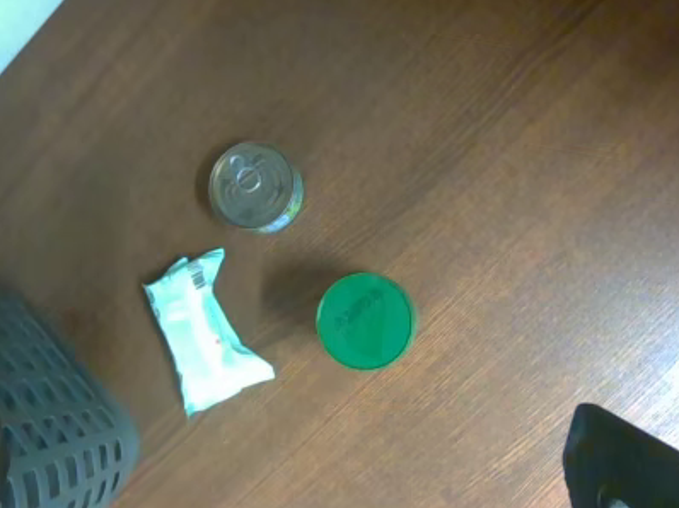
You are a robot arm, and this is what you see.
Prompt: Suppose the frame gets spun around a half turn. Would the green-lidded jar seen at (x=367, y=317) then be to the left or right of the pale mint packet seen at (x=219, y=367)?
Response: Left.

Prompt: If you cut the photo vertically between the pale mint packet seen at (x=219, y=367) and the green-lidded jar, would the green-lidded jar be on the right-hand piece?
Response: Yes.

